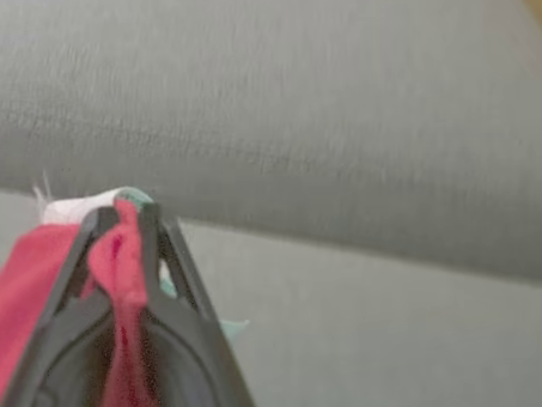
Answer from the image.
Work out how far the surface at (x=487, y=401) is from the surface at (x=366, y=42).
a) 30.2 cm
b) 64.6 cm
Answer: a
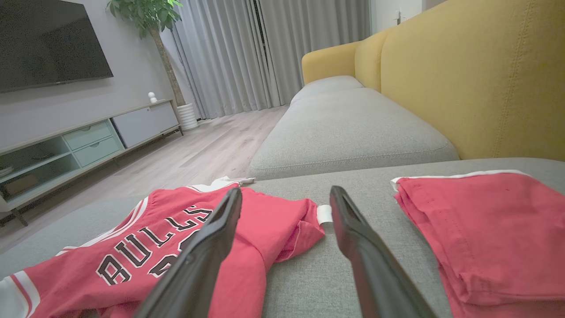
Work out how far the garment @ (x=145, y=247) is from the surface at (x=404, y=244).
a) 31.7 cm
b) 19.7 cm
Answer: a
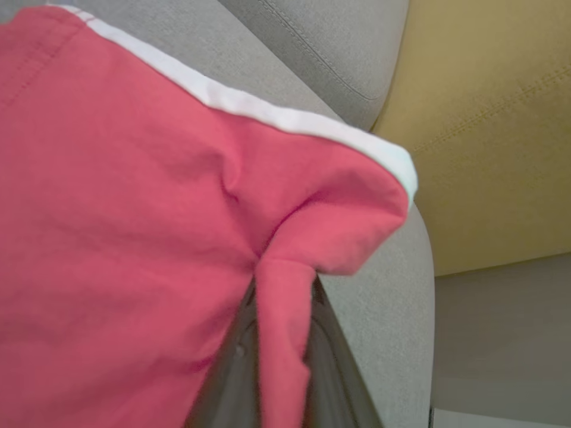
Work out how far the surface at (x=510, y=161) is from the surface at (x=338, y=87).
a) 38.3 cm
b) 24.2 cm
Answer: b
